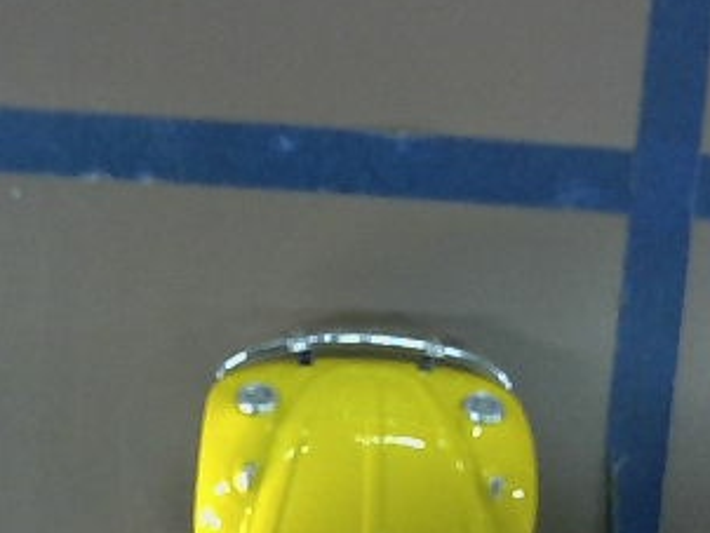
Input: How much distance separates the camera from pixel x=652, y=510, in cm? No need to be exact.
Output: About 17 cm.
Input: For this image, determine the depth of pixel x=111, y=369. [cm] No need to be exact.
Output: About 16 cm.
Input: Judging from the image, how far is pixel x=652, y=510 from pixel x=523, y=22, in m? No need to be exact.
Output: About 0.08 m.
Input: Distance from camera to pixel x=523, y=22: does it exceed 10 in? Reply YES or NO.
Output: NO.
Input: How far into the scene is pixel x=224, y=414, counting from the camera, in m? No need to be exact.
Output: About 0.14 m.
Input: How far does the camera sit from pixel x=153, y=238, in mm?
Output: About 163 mm.
